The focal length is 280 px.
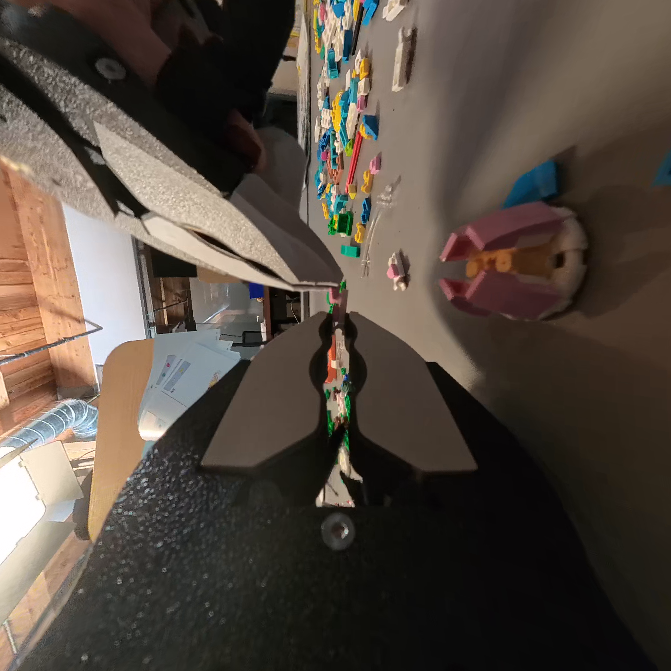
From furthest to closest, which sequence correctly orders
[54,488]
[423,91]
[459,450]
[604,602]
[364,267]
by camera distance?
[54,488]
[364,267]
[423,91]
[459,450]
[604,602]

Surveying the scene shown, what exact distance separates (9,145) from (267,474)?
5.79 inches

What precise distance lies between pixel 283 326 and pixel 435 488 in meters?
2.672

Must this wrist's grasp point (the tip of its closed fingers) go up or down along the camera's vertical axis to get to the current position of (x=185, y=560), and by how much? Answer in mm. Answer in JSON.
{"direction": "down", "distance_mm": 46}

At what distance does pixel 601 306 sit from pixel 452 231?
6.0 cm

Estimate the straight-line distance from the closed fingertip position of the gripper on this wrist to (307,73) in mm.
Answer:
479

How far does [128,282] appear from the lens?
3.507 meters

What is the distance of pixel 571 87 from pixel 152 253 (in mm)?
1782

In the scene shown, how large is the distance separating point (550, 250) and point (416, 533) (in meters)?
0.068

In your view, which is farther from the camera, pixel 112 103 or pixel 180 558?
pixel 112 103

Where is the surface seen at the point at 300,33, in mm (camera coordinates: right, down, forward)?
(-56, -489, 456)

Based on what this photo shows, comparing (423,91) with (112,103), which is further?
(423,91)

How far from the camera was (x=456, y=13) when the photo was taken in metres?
0.101

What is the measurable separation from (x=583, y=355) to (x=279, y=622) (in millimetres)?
78

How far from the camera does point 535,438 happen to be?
0.253 ft

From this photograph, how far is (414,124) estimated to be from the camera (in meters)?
0.133

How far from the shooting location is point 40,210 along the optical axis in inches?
121.46

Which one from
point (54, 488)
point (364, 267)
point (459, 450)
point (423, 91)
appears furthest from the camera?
point (54, 488)

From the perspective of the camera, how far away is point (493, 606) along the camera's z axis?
0.041m

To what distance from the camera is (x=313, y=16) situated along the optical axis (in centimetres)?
38.0

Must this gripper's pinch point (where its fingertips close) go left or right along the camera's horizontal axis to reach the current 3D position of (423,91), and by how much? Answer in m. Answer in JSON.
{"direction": "right", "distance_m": 0.038}

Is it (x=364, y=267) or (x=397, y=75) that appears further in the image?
(x=364, y=267)

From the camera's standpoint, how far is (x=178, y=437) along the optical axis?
0.070 meters

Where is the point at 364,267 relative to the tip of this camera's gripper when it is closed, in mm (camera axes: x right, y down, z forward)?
(21, -41, 65)

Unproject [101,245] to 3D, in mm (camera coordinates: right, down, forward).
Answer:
(-2783, -1074, 3348)

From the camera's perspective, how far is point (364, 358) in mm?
96

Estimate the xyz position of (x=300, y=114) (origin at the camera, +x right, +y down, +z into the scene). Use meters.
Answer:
(-0.068, -0.426, 0.544)
